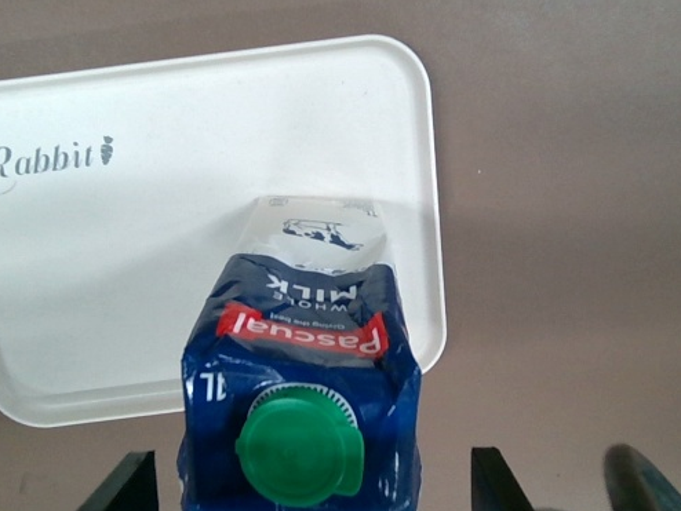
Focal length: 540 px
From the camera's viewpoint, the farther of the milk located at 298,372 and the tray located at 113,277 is the tray.
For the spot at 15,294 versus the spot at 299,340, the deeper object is the spot at 15,294.
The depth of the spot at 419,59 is 31 centimetres.
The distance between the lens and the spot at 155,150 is 32 centimetres.
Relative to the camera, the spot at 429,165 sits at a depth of 32 centimetres.
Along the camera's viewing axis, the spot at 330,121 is 32 centimetres out.
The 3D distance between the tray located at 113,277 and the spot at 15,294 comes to 6 centimetres.
